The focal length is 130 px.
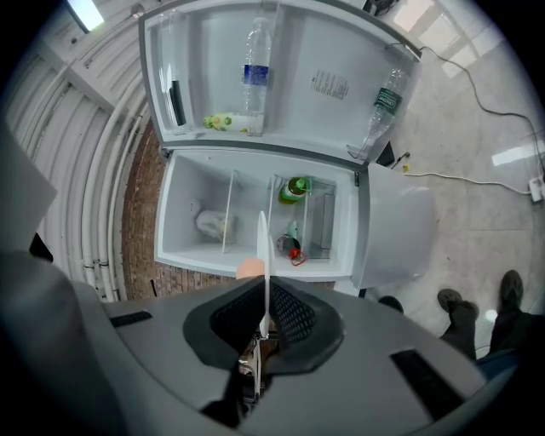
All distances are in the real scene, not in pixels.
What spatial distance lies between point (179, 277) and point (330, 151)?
4.485 feet

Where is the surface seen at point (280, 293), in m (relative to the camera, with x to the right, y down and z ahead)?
(0.006, 0.058, 0.088)

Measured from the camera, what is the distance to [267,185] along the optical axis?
2.632 ft

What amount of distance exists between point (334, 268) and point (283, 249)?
9.97 inches

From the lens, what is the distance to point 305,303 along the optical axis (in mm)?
64

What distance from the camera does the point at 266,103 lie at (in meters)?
0.251

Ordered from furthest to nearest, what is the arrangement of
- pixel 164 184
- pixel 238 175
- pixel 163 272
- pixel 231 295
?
pixel 163 272 > pixel 238 175 > pixel 164 184 > pixel 231 295

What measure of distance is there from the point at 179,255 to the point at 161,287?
95.4 centimetres

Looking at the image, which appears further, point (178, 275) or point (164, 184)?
point (178, 275)

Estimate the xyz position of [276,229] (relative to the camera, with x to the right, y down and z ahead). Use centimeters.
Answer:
(2.5, 8.5, 85.3)

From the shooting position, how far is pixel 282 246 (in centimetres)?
64.6

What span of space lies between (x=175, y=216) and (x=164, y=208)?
0.243 ft

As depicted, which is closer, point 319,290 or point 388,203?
point 319,290

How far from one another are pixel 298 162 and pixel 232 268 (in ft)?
1.560

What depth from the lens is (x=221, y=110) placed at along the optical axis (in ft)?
0.889

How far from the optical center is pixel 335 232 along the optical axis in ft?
1.869

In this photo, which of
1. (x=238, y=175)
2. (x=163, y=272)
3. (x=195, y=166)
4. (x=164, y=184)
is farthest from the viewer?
(x=163, y=272)

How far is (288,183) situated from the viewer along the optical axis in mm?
614

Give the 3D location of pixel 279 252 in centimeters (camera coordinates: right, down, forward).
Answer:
(3.8, 19.0, 66.9)

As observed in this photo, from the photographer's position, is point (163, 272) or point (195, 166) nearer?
point (195, 166)

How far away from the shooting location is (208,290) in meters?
0.072

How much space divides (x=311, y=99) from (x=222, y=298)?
1.333 feet

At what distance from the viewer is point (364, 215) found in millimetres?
448
